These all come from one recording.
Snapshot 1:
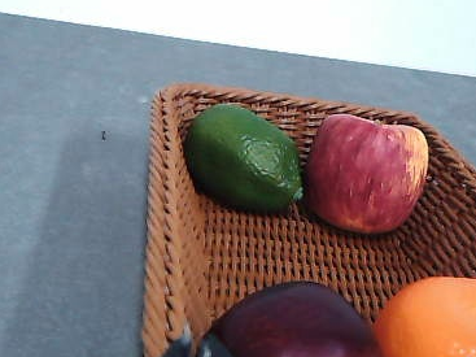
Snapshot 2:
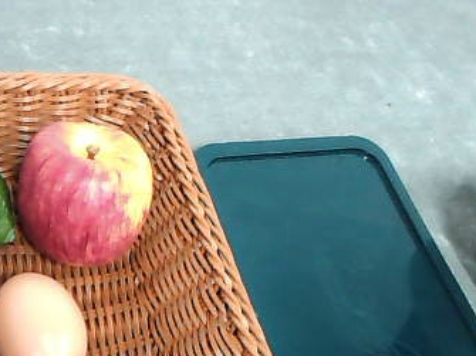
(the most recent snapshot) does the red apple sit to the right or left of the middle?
left
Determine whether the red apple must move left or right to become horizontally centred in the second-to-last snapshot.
left
